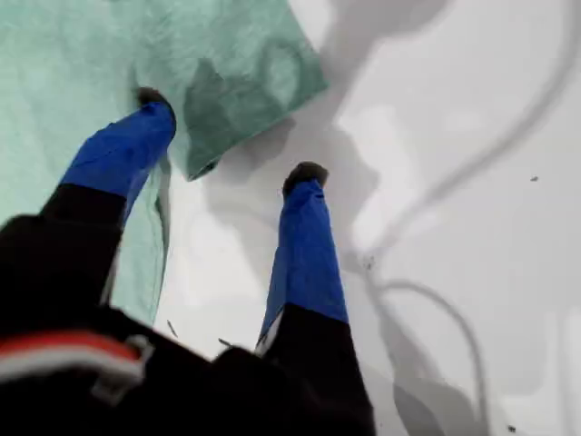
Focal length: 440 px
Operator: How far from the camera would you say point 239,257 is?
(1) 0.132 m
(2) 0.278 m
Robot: 2
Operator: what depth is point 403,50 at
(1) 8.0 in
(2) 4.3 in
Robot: 1
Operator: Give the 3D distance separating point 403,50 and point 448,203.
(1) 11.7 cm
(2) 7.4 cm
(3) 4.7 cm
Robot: 2
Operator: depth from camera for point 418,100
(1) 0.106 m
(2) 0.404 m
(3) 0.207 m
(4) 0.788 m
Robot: 3
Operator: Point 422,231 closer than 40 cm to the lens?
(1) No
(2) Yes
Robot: 2
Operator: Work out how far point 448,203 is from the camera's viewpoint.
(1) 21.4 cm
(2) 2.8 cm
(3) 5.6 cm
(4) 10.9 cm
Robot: 1
